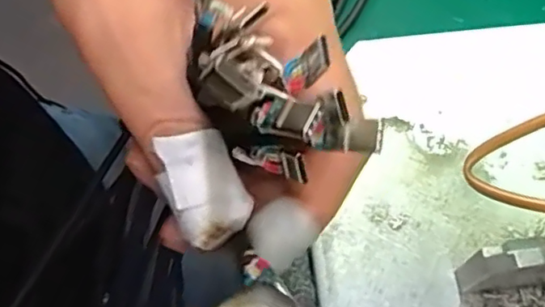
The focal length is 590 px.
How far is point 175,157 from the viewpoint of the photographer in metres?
0.15

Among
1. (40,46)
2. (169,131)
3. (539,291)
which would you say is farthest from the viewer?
(40,46)

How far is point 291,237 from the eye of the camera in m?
0.15

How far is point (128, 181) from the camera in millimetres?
301

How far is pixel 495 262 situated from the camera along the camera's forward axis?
0.20 m

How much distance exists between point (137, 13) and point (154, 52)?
1.0 centimetres

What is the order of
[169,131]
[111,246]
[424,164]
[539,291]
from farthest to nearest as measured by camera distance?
[111,246] > [424,164] > [539,291] > [169,131]

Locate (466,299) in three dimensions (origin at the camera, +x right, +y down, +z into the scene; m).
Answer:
(0.077, 0.057, 0.230)

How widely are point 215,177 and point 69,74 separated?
1.354 feet

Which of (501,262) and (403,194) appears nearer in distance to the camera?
(501,262)

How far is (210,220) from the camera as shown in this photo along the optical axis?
149mm

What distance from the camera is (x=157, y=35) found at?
0.15 m

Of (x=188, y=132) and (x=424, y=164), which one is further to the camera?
(x=424, y=164)

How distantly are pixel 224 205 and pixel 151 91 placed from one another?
34 millimetres

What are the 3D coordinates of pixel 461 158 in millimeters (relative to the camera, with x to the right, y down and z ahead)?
(83, 2, 258)

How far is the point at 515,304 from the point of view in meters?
0.23

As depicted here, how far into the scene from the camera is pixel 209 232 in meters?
0.15

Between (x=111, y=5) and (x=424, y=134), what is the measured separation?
0.520ft

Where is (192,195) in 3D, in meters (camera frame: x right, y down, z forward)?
(-0.020, 0.011, 0.150)

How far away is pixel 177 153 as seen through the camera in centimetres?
15.0

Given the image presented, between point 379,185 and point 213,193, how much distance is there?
12.0cm

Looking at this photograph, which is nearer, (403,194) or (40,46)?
(403,194)

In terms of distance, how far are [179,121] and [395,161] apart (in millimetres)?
132
